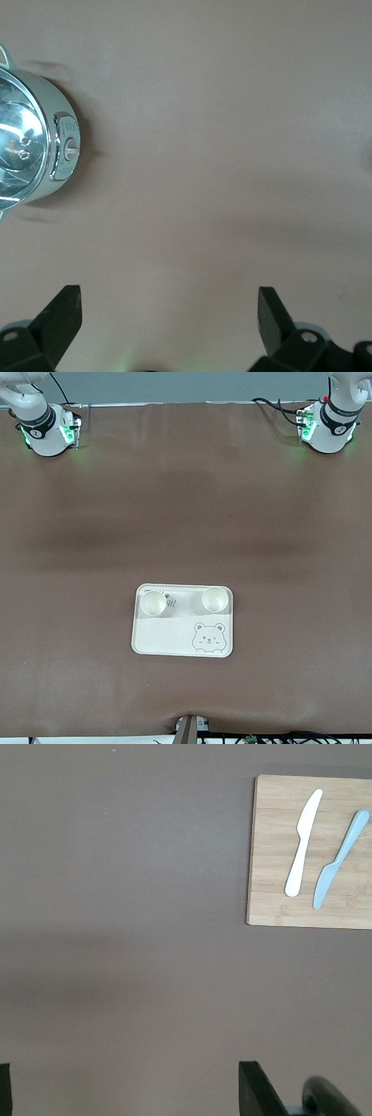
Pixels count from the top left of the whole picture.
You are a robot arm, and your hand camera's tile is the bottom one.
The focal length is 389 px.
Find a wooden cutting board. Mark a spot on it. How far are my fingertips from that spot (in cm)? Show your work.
Where the fingertips would meet: at (125, 1068), depth: about 16.4 cm
Wooden cutting board: at (354, 850), depth: about 62.7 cm
Forward = object depth - fingertip depth = 62.7 - 16.4 = 46.3 cm
Right of the fingertips: about 34.3 cm
Down from the fingertips: about -18.6 cm
Distance = sqrt(forward^2 + right^2 + down^2) = sqrt(46.3^2 + 34.3^2 + (-18.6)^2) = 60.5 cm
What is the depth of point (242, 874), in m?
0.64
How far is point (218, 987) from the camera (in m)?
0.66
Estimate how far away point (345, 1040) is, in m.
0.68
